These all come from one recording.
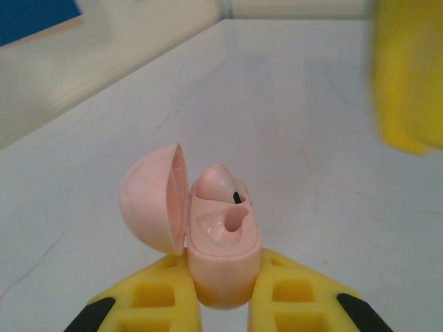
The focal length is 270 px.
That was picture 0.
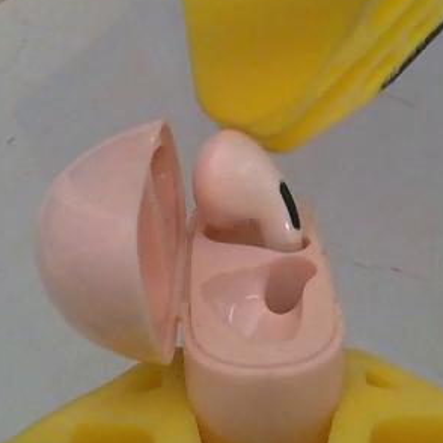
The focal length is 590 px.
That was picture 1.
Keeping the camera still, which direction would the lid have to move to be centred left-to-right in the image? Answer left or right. right
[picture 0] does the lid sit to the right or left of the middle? left
